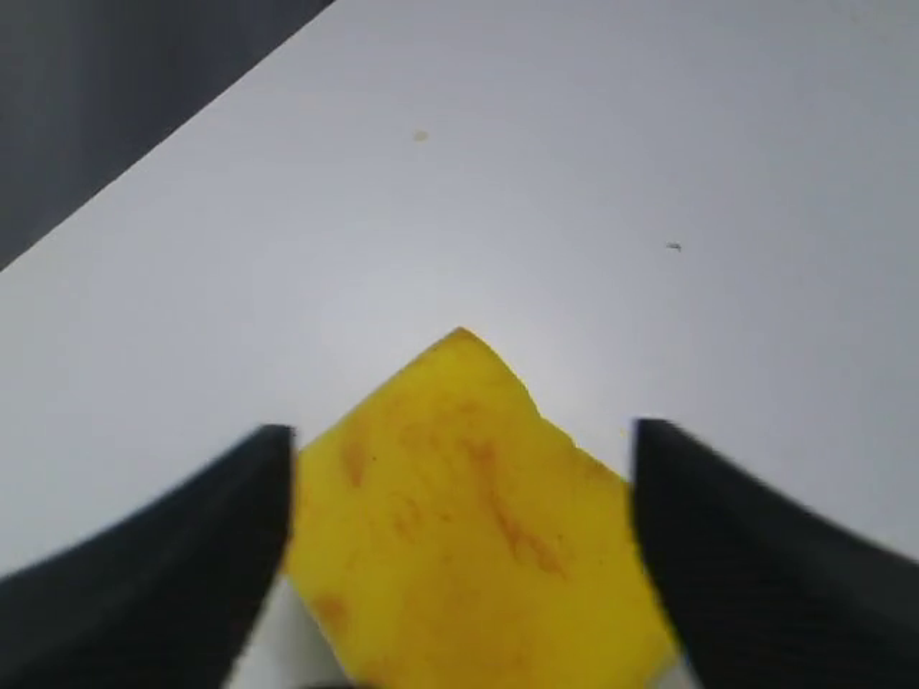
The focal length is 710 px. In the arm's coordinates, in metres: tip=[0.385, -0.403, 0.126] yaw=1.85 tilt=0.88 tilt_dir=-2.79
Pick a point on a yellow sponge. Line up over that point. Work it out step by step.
Yellow sponge: pixel (461, 556)
Where the gripper would land: (492, 592)
Offset right in the image ≈ -0.008 m
Offset up in the image ≈ 0.011 m
Image right, in the arm's axes = (cos(yaw), sin(yaw)) = (cos(1.85), sin(1.85)) = (-0.276, 0.961)
Image up, in the arm's axes = (-sin(yaw), cos(yaw)) = (-0.961, -0.276)
Move = offset right × image right + offset up × image up = -0.008 × (-0.276, 0.961) + 0.011 × (-0.961, -0.276) = (-0.008, -0.011) m
Target = tip + move = (0.385, -0.403) + (-0.008, -0.011) = (0.377, -0.414) m
Distance to move = √((-0.008)² + (-0.011)²) = 0.014 m
Lined up to begin with (within 0.02 m)? 0.014 < 0.02, so yes
